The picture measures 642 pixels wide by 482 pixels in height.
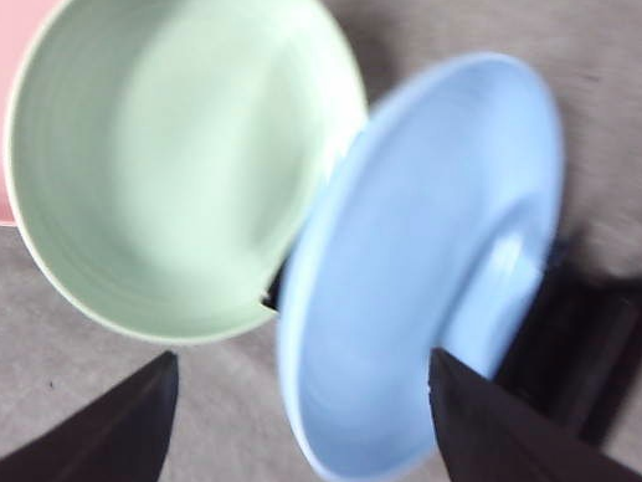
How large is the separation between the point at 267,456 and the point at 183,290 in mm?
115

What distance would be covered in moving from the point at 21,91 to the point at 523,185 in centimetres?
24.5

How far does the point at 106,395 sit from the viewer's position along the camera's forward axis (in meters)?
0.10

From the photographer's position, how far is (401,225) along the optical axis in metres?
0.26

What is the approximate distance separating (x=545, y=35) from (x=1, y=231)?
390mm

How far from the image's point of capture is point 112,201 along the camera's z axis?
0.914ft

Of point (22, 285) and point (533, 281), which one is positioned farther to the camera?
point (22, 285)

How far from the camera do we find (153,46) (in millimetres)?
272

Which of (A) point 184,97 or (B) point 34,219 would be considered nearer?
(B) point 34,219

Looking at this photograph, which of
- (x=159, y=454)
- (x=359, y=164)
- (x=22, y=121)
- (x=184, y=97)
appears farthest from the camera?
(x=184, y=97)

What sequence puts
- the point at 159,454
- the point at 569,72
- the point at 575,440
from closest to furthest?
the point at 575,440, the point at 159,454, the point at 569,72

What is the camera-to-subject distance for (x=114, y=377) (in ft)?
1.14

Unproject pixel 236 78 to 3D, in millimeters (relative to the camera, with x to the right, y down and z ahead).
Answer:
(-46, -89, 305)

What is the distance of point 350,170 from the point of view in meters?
0.19

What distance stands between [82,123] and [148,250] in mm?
74

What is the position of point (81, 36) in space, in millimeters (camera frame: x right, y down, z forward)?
(-104, -89, 240)

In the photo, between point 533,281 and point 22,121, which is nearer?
point 22,121

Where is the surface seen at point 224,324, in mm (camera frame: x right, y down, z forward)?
(-54, 47, 313)

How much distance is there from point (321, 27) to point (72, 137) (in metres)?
0.14

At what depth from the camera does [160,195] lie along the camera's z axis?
295 millimetres

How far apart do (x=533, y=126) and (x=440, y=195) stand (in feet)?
0.18

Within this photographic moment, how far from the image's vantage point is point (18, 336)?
364mm

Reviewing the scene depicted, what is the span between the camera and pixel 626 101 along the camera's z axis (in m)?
0.36
